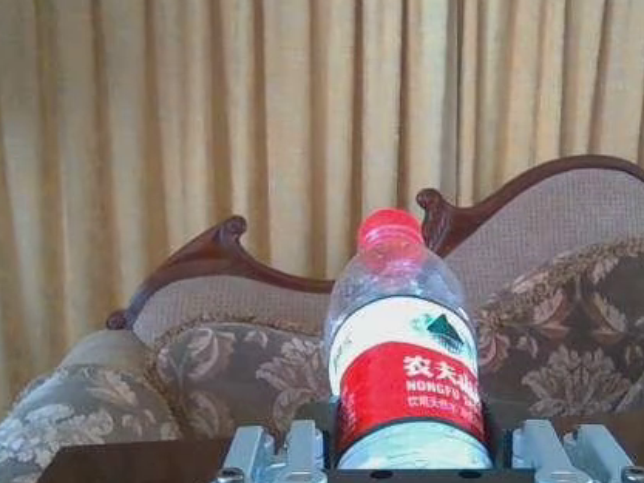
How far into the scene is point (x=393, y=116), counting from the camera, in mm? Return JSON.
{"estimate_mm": 2218}
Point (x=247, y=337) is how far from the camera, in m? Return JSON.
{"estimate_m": 1.497}
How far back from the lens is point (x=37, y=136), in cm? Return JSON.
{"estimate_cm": 216.3}
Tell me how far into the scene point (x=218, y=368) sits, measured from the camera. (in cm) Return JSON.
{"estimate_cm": 144.3}
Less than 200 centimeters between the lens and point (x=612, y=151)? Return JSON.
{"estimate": false}
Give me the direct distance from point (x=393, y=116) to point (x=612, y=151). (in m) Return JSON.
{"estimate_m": 0.919}
